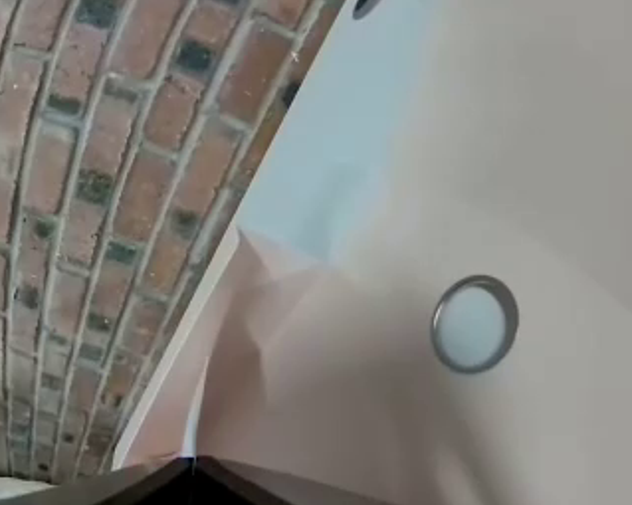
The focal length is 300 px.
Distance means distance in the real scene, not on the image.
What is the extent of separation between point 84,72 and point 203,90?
0.13 m

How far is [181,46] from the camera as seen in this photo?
11.04 inches

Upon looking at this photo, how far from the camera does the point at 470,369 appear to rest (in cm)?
8.8

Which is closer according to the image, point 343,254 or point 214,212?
point 343,254

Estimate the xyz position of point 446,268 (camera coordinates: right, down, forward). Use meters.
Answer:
(0.046, 0.004, 0.111)

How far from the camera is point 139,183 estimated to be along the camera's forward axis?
0.31 metres

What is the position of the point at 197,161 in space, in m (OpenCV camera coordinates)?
(-0.131, -0.111, 0.332)

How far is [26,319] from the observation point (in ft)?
0.96

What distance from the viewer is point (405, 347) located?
110 mm

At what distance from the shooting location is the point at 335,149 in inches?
8.64

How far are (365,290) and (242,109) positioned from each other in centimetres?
28.1

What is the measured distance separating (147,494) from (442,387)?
0.10 m

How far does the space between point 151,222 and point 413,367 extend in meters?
0.34

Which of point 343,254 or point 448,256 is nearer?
point 448,256

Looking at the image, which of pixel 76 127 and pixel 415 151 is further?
pixel 76 127

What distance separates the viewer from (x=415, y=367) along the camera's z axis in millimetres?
103

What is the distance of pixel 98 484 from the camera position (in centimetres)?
5.3
